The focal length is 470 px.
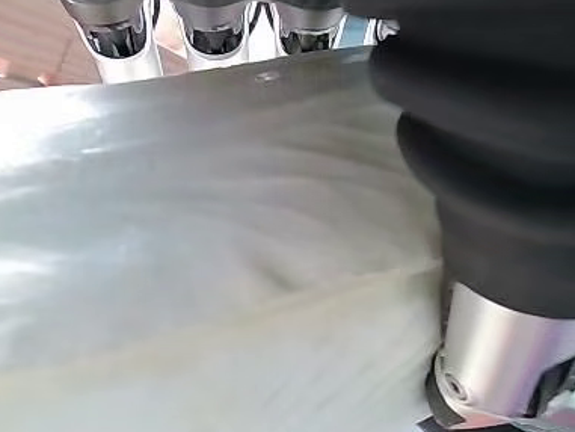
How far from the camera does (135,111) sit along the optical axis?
99mm

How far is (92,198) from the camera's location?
0.08 metres

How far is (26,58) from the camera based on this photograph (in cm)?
37.0

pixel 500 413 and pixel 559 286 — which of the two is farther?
pixel 500 413

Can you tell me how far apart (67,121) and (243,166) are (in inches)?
1.46

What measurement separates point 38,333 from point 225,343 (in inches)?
1.10

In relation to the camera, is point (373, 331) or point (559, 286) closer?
point (559, 286)

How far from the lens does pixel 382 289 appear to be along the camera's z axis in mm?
81

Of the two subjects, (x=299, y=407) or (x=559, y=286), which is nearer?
(x=559, y=286)

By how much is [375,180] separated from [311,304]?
0.03 metres

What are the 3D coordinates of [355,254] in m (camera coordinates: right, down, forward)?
(0.011, 0.007, 0.081)

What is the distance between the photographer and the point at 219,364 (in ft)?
0.25

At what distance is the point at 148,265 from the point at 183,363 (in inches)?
0.67

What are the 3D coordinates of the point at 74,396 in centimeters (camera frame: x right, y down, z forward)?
(-3.3, 2.8, 6.9)

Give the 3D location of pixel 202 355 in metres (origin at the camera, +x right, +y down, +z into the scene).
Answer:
(-0.014, 0.023, 0.074)

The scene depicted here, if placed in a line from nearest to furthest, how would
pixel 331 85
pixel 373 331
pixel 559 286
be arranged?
pixel 559 286, pixel 373 331, pixel 331 85

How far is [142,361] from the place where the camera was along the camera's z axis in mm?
71

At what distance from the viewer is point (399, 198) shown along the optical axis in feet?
0.30

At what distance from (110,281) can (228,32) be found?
0.07m

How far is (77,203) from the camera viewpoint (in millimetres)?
82

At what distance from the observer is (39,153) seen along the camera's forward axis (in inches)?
3.44

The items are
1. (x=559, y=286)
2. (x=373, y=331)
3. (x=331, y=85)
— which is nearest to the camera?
(x=559, y=286)
